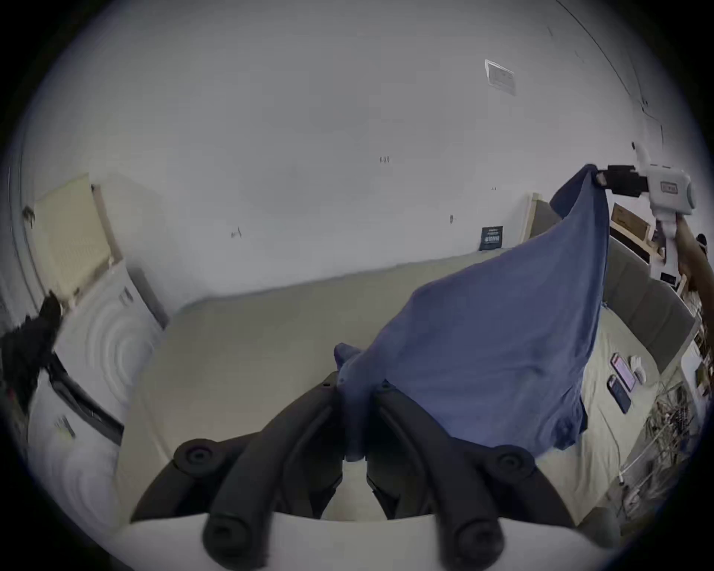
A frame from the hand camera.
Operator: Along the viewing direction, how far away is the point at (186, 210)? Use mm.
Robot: approx. 651 mm
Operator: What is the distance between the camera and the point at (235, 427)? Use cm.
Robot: approx. 38.5 cm
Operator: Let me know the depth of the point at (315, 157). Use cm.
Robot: approx. 67.5 cm
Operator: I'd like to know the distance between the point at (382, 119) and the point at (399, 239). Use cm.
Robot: approx. 52.4 cm
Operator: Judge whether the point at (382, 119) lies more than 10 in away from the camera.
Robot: yes
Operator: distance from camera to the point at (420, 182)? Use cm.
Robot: approx. 80.5 cm
